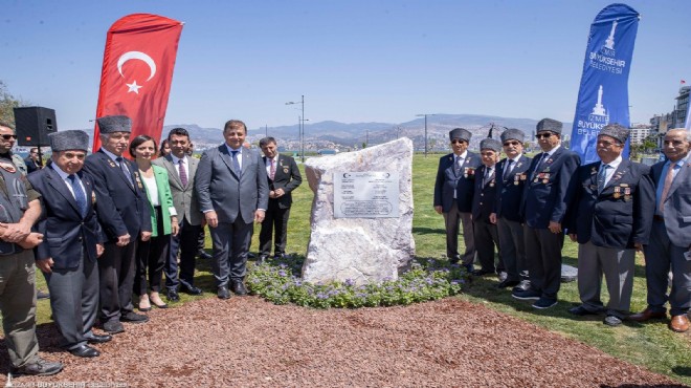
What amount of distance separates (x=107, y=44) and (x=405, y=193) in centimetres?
450

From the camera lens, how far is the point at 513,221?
6.25 meters

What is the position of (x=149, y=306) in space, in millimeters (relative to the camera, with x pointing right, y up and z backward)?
(-2399, -1375, -5543)

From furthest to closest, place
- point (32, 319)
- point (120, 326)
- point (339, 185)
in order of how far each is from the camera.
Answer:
point (339, 185) > point (120, 326) > point (32, 319)

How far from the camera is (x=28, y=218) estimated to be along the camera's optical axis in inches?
145

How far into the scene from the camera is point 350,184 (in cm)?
623

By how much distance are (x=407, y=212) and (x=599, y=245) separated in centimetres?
237

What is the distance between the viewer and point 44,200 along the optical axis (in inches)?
156

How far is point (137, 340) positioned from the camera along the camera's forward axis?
4594 millimetres

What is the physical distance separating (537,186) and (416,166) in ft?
88.9

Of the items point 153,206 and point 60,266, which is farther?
point 153,206

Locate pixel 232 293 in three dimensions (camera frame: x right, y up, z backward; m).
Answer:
(-1.55, -1.36, -6.25)

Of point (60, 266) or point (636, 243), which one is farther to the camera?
point (636, 243)

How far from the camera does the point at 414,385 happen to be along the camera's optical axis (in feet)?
11.9

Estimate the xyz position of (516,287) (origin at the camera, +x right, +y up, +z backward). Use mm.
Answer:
(2339, -1281, -6199)

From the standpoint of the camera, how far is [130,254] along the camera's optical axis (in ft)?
16.3

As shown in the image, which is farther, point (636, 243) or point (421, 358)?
point (636, 243)

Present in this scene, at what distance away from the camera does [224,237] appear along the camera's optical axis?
6.04m

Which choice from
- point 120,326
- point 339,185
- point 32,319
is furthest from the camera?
point 339,185

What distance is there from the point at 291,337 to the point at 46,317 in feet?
9.87

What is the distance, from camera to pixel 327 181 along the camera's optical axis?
20.4ft

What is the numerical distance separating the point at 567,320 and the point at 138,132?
5.94 meters

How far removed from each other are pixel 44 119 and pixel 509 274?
9.29m
